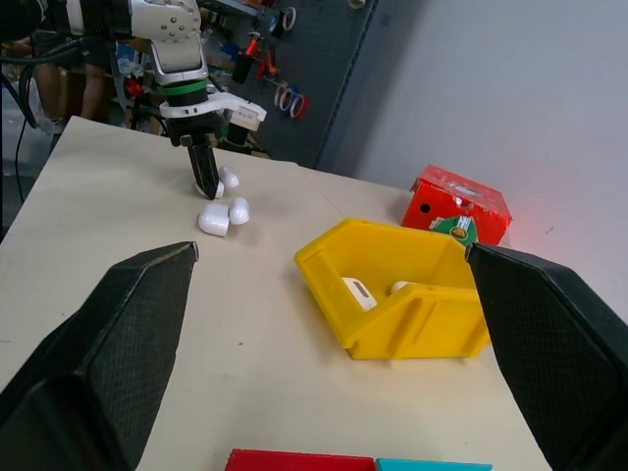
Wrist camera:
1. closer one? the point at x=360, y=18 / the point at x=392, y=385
point at x=392, y=385
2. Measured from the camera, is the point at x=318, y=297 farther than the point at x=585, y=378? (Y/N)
Y
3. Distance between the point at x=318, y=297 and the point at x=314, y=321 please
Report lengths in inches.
1.0
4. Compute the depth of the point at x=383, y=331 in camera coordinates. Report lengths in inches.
11.8
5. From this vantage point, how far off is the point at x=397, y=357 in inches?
12.7
